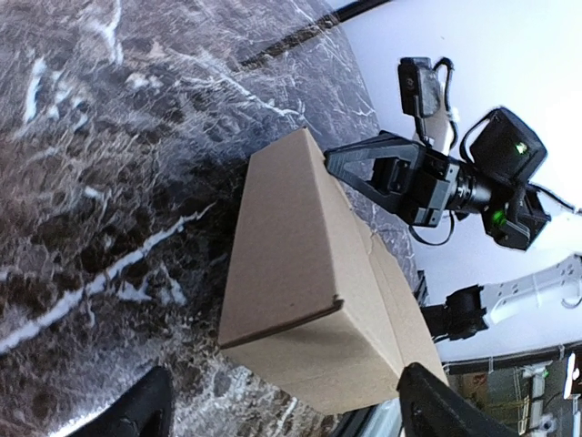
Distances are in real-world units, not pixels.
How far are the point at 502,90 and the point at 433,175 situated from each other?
57.2 centimetres

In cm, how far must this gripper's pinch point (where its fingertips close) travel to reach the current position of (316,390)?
5.4

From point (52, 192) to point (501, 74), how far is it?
836mm

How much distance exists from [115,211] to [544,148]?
14.31 inches

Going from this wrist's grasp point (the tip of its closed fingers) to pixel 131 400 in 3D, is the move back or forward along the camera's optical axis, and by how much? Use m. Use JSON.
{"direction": "back", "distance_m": 0.021}

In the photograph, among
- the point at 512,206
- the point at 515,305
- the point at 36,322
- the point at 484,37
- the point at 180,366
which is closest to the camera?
the point at 36,322

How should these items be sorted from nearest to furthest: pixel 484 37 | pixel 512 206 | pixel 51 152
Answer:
pixel 51 152
pixel 512 206
pixel 484 37

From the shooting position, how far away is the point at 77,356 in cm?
11.3

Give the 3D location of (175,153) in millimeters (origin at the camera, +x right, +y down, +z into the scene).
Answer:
(-69, -42, 189)

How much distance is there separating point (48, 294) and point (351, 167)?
0.231 metres

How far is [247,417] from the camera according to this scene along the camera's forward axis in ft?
0.610

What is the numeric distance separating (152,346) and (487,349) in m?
0.837

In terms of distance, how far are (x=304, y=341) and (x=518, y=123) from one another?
0.294 metres

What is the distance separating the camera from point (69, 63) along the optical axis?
13.2 cm

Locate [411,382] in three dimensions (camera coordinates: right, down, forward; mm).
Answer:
(42, 54, 87)

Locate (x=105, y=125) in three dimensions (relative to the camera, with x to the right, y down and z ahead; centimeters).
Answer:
(-9.9, -5.3, 15.0)

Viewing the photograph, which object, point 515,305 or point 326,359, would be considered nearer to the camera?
point 326,359

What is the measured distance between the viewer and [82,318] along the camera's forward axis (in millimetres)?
120

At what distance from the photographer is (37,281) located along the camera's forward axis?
0.106m

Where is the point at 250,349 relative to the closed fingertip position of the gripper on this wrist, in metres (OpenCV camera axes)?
(-0.015, -0.003, 0.022)

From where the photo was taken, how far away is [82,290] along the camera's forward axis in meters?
0.124

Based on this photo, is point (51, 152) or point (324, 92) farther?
point (324, 92)

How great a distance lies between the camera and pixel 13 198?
10.3 cm

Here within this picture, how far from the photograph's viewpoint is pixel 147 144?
0.567 ft

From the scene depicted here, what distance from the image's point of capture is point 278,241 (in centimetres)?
14.8

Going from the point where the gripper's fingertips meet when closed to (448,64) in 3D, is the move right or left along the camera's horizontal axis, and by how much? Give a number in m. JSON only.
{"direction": "right", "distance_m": 0.141}

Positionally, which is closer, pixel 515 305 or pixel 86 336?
pixel 86 336
